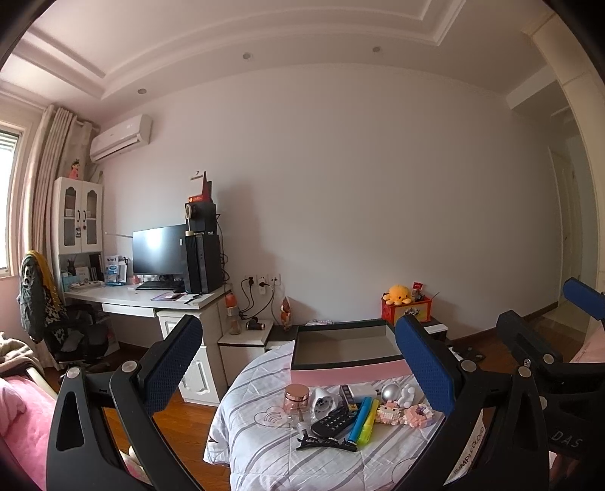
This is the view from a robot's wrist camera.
camera range to the spot at pixel [323, 196]: 1.61 meters
viewer distance to the spot at pixel [368, 414]: 0.31 meters
the spot at pixel [483, 287] ↔ the spot at pixel [205, 164] distance: 2.59 meters
